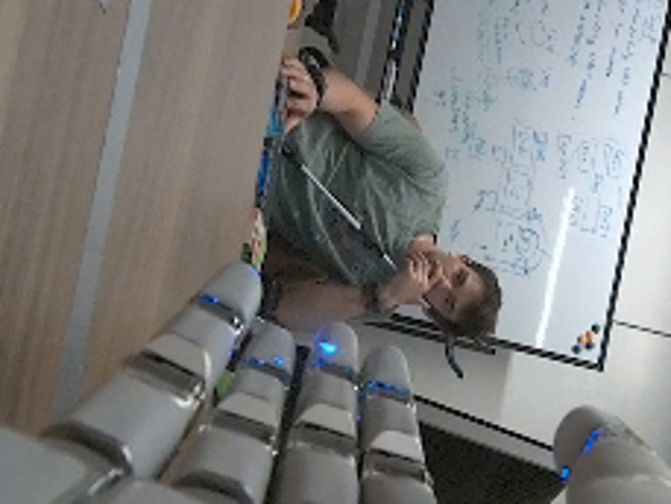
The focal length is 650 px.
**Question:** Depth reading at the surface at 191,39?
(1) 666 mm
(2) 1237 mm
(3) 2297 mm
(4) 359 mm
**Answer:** 4

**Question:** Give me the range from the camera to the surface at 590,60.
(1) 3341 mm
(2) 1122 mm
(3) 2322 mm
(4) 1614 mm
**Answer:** 3

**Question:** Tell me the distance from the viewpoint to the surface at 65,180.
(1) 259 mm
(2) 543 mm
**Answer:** 1

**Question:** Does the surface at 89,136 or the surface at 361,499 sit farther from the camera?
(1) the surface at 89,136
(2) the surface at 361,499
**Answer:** 1

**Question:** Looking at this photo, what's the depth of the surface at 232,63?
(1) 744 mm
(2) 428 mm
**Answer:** 2

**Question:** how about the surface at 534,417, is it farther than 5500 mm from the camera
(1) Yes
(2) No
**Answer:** 2

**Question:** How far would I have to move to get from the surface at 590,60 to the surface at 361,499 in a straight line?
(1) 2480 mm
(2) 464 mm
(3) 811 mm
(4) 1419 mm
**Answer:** 1

